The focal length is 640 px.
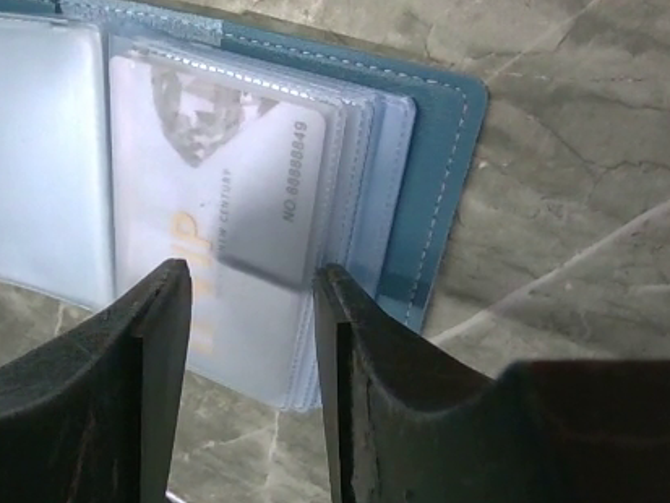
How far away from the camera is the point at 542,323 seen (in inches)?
5.98

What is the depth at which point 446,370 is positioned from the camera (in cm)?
8.6

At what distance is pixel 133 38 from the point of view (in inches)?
5.53

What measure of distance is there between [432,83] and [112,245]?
0.100m

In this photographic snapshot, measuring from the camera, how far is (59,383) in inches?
3.02

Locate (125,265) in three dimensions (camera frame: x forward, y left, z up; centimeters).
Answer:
(17.5, 5.8, -0.4)

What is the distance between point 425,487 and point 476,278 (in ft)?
0.329

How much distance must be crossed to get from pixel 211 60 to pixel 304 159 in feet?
0.097

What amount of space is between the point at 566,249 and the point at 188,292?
86 millimetres

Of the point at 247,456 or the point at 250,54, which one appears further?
the point at 247,456

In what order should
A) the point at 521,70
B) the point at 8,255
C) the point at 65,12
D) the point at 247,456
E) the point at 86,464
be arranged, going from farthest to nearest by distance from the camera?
the point at 247,456, the point at 8,255, the point at 65,12, the point at 521,70, the point at 86,464

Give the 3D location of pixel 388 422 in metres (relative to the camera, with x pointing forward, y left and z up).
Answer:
(0.063, -0.005, -0.016)

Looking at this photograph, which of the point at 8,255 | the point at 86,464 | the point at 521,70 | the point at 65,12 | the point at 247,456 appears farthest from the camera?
the point at 247,456

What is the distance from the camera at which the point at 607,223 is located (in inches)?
5.28

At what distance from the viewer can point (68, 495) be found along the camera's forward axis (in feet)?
0.215

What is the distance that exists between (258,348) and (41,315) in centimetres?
9.8

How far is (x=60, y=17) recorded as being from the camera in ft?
0.474

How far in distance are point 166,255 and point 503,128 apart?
0.090m

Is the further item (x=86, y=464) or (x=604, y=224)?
(x=604, y=224)

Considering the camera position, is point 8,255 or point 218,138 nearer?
point 218,138

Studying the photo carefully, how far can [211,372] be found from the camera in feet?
0.602

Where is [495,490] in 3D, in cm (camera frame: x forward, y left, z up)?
(4.4, -1.0, -1.6)

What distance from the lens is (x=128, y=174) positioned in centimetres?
15.6
